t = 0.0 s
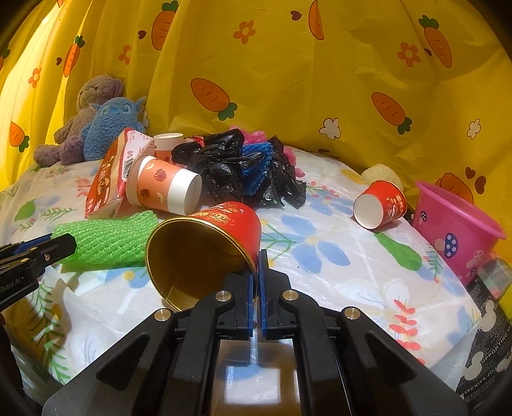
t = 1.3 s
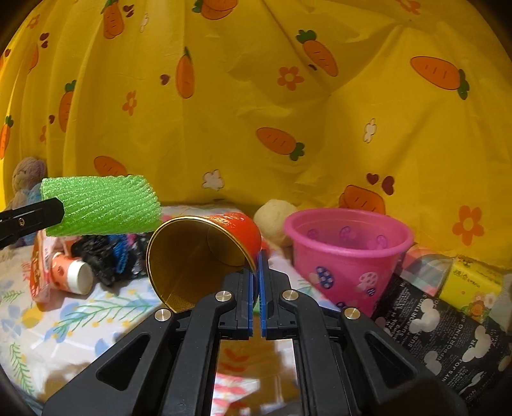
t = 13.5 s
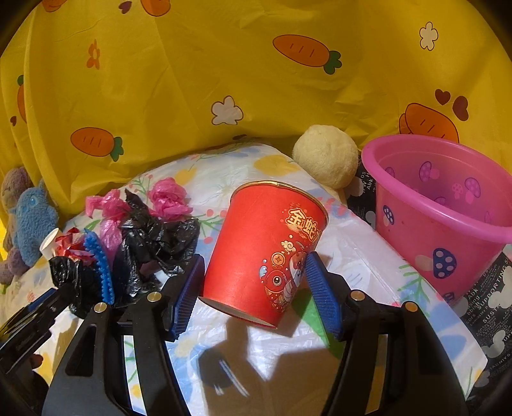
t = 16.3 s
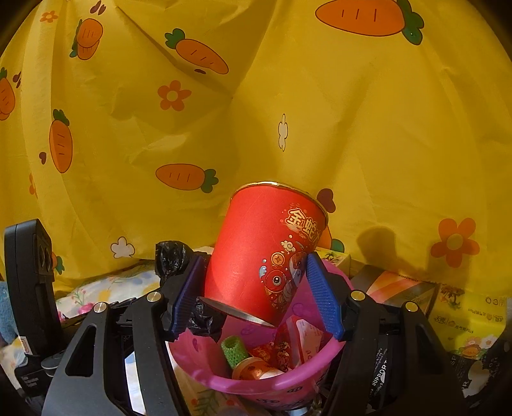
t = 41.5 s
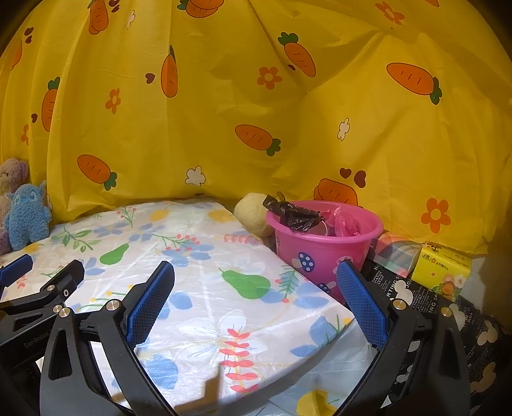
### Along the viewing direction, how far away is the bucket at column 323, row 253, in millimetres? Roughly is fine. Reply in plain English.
Looking through the camera, the bucket at column 323, row 253 is about 297 mm away.

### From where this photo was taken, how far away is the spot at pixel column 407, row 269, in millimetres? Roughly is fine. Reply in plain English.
The spot at pixel column 407, row 269 appears at a camera distance of 337 mm.

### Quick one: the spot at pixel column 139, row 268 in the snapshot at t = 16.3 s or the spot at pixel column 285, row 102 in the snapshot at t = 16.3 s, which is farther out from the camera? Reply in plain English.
Between the spot at pixel column 285, row 102 in the snapshot at t = 16.3 s and the spot at pixel column 139, row 268 in the snapshot at t = 16.3 s, the object deeper in the scene is the spot at pixel column 139, row 268 in the snapshot at t = 16.3 s.

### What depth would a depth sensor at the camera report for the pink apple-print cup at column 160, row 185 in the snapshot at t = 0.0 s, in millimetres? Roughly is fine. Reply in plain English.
The range from the camera to the pink apple-print cup at column 160, row 185 in the snapshot at t = 0.0 s is 202 mm.

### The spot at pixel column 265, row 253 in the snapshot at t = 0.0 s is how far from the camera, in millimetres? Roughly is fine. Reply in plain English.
The spot at pixel column 265, row 253 in the snapshot at t = 0.0 s lies at roughly 117 mm from the camera.

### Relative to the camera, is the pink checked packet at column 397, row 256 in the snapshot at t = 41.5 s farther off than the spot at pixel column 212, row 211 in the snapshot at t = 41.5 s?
No

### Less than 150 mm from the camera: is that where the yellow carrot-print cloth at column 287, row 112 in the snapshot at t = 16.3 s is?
No

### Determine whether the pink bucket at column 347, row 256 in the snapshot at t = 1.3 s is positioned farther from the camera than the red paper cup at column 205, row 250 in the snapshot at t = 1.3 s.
Yes

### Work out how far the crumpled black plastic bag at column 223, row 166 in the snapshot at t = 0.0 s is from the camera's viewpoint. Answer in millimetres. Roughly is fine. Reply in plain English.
The distance between the lens and the crumpled black plastic bag at column 223, row 166 in the snapshot at t = 0.0 s is 218 mm.

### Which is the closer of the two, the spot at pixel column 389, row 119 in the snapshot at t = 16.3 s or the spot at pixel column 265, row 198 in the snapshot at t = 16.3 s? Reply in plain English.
Comparing the spot at pixel column 389, row 119 in the snapshot at t = 16.3 s and the spot at pixel column 265, row 198 in the snapshot at t = 16.3 s, the smaller distance from the camera belongs to the spot at pixel column 265, row 198 in the snapshot at t = 16.3 s.

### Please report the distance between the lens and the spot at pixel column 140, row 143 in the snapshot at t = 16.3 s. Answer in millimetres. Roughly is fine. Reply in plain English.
From the lens, the spot at pixel column 140, row 143 in the snapshot at t = 16.3 s is about 445 mm away.

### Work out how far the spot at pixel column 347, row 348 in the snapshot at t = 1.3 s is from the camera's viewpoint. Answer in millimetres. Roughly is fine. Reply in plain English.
Along the camera's viewing axis, the spot at pixel column 347, row 348 in the snapshot at t = 1.3 s is 51 mm out.

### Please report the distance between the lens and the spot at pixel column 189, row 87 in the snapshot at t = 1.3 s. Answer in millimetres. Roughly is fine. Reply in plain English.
The estimated depth of the spot at pixel column 189, row 87 in the snapshot at t = 1.3 s from the camera is 429 mm.

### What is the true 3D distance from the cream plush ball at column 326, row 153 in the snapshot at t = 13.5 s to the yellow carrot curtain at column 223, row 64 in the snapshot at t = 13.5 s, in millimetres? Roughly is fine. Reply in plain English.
The segment joining the cream plush ball at column 326, row 153 in the snapshot at t = 13.5 s and the yellow carrot curtain at column 223, row 64 in the snapshot at t = 13.5 s has a length of 265 mm.

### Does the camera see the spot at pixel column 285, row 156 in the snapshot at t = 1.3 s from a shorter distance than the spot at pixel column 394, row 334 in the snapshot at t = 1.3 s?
No

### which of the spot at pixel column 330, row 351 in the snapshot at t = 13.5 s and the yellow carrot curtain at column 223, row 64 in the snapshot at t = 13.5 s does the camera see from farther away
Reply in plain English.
Of the pair the spot at pixel column 330, row 351 in the snapshot at t = 13.5 s and the yellow carrot curtain at column 223, row 64 in the snapshot at t = 13.5 s, the one farther out is the yellow carrot curtain at column 223, row 64 in the snapshot at t = 13.5 s.

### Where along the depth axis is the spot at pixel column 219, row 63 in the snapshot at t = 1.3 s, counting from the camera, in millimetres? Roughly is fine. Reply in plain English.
Measured from the camera, the spot at pixel column 219, row 63 in the snapshot at t = 1.3 s is 512 mm away.

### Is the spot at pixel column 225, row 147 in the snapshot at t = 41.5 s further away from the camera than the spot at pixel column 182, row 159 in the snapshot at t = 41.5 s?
Yes

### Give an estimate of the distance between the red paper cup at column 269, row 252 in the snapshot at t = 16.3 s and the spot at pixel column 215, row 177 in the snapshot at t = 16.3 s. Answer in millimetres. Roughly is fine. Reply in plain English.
The Euclidean distance from the red paper cup at column 269, row 252 in the snapshot at t = 16.3 s to the spot at pixel column 215, row 177 in the snapshot at t = 16.3 s measures 461 mm.

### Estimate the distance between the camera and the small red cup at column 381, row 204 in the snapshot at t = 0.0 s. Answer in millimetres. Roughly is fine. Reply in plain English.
Measured from the camera, the small red cup at column 381, row 204 in the snapshot at t = 0.0 s is 224 mm away.

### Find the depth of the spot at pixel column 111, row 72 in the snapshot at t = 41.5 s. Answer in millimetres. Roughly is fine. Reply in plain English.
Along the camera's viewing axis, the spot at pixel column 111, row 72 in the snapshot at t = 41.5 s is 382 mm out.

